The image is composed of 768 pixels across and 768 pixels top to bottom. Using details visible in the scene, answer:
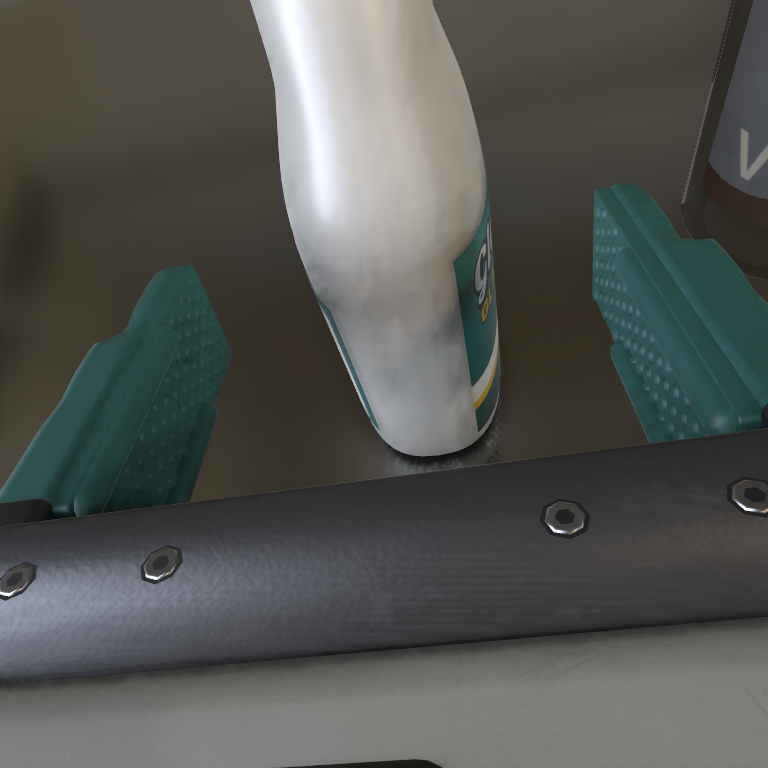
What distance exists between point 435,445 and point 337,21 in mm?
140

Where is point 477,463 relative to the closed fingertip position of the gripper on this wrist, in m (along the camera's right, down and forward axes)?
(0.032, 0.056, 0.078)

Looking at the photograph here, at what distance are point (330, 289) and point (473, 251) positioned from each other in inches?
1.50

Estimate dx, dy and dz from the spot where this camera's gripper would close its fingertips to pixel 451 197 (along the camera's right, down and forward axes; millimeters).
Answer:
(13, -18, -7)

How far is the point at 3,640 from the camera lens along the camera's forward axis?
6.3cm

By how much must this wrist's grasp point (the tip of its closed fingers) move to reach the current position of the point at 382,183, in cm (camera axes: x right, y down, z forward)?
(-0.3, -1.9, -1.4)

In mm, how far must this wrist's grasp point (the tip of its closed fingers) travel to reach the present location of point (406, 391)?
49

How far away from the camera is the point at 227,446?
256 millimetres

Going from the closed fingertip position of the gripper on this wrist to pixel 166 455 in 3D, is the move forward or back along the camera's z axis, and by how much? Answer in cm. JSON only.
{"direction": "back", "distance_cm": 2.8}

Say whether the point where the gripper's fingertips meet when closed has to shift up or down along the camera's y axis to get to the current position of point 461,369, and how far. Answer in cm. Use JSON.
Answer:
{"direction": "down", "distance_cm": 2.2}

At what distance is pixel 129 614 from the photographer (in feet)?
0.206

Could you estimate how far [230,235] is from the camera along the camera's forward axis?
33.1 cm

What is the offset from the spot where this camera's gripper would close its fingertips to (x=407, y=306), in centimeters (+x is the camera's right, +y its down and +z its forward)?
(0.3, 0.6, 0.7)

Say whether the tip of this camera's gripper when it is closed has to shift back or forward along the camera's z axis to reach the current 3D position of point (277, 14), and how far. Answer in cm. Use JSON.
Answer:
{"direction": "back", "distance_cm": 2.6}

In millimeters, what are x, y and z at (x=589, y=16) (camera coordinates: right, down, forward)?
(128, -229, 380)

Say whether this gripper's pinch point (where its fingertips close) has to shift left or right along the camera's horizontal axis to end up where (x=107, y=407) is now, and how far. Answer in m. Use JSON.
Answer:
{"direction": "left", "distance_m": 0.052}

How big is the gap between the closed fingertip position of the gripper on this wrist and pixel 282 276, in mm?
166

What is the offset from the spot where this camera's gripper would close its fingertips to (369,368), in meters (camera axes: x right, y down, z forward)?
(-0.007, 0.021, 0.034)

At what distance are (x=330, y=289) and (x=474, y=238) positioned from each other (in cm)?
3.9

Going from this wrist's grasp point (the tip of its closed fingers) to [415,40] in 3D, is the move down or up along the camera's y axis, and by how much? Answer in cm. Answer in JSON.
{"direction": "up", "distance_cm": 4.6}
